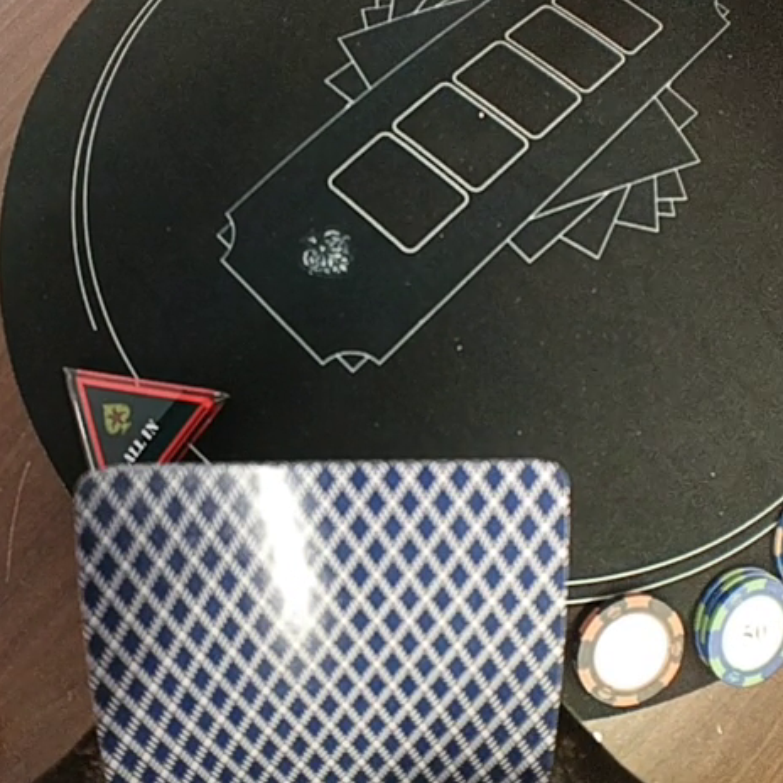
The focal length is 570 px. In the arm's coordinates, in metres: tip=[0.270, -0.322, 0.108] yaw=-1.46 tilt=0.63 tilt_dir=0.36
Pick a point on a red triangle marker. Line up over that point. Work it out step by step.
Red triangle marker: at (132, 419)
Going straight down, the gripper lands at: (337, 695)
Offset right in the picture ≈ -0.092 m
Offset up in the picture ≈ 0.066 m
Picture right, in the arm's axes = (cos(yaw), sin(yaw)) = (cos(-1.46), sin(-1.46)) = (0.111, -0.994)
Picture up, in the arm's axes = (-sin(yaw), cos(yaw)) = (0.994, 0.111)
Move = offset right × picture right + offset up × picture up = -0.092 × (0.111, -0.994) + 0.066 × (0.994, 0.111) = (0.055, 0.099) m
Goal = tip + move = (0.270, -0.322) + (0.055, 0.099) = (0.325, -0.223) m
Length of the move = √(0.055² + 0.099²) = 0.113 m
Lined up already (within 0.02 m)? 0.113 ≥ 0.02, so no
